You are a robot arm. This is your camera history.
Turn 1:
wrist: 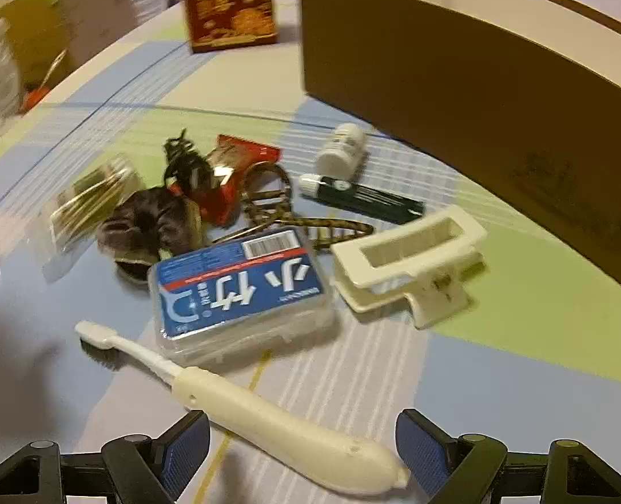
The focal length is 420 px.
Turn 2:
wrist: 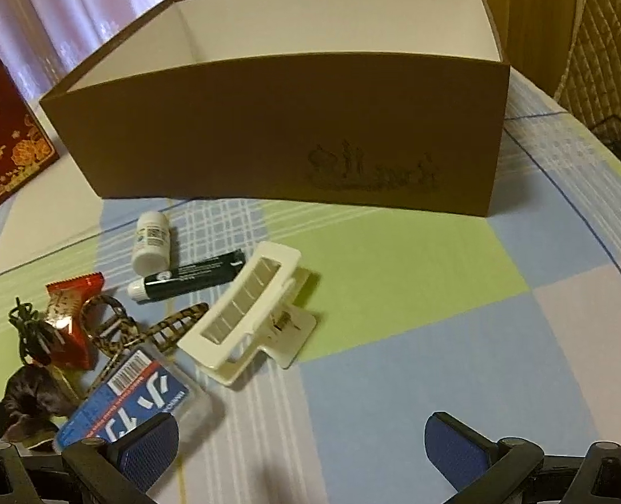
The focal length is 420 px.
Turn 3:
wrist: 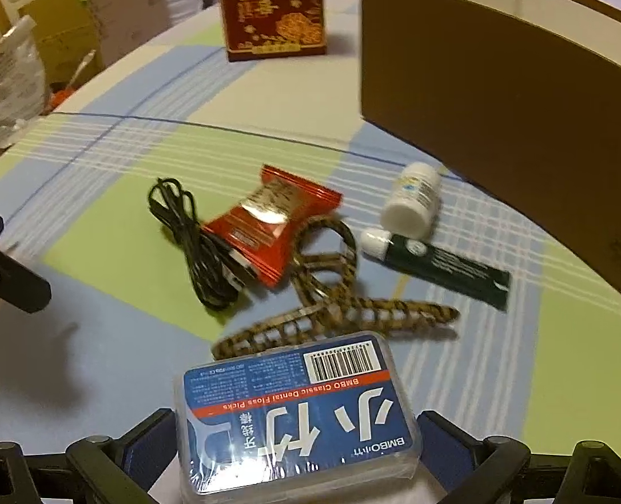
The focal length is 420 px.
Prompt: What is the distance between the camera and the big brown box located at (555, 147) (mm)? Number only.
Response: 206

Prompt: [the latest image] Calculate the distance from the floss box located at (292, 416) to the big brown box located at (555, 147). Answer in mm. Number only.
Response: 198

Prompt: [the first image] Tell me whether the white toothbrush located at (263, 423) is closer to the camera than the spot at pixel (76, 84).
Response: yes

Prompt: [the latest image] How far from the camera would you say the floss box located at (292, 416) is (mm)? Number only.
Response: 123

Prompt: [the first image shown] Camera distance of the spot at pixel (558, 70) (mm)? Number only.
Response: 200

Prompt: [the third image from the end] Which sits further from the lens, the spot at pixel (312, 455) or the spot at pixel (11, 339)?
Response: spot at pixel (11, 339)

